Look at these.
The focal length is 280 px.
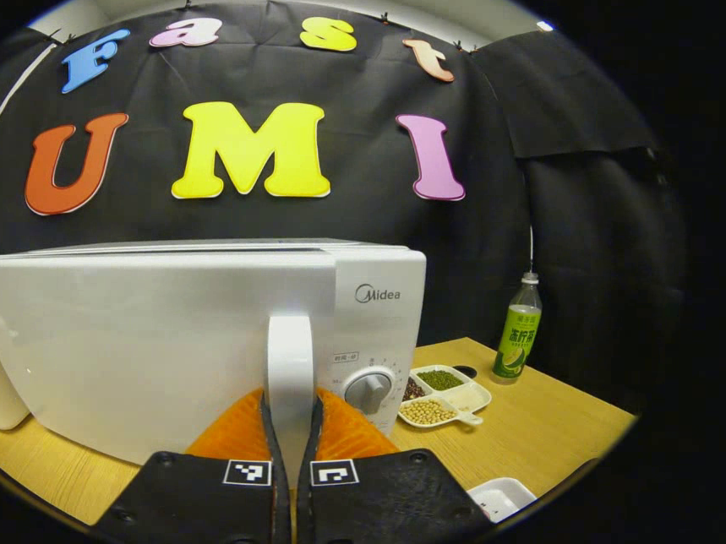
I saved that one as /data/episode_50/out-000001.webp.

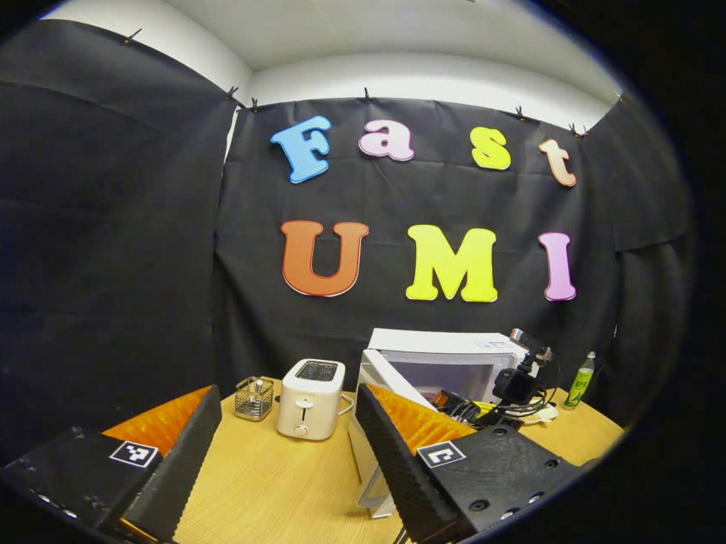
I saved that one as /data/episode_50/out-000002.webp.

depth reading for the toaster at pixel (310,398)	446 millimeters
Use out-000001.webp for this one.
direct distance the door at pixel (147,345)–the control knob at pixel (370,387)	140 millimeters
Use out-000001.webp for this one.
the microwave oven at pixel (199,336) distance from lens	117 millimeters
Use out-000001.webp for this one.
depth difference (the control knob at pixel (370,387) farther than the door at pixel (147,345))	58 millimeters
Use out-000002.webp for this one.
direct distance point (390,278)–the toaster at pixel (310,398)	551 millimeters
